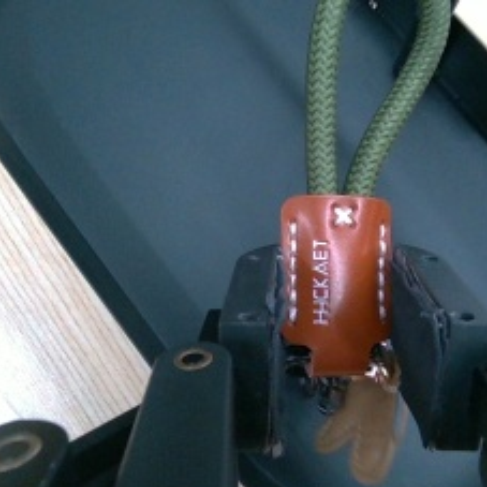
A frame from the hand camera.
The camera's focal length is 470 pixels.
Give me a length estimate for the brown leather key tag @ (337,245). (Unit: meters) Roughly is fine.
The estimate for the length of the brown leather key tag @ (337,245) is 0.03 m.
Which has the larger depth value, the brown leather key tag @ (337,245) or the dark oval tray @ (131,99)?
Of the brown leather key tag @ (337,245) and the dark oval tray @ (131,99), the one sitting further away is the dark oval tray.
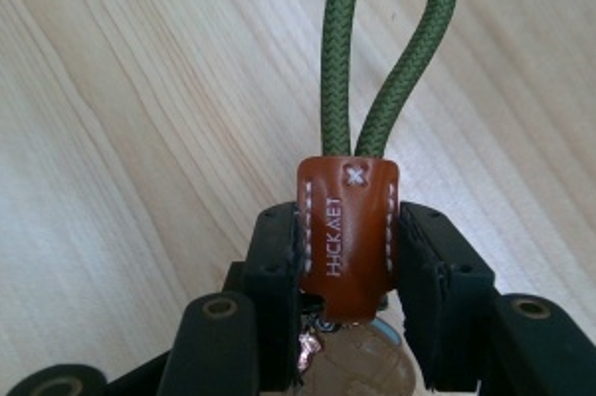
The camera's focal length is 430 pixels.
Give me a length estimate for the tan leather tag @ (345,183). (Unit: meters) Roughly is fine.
The estimate for the length of the tan leather tag @ (345,183) is 0.03 m.
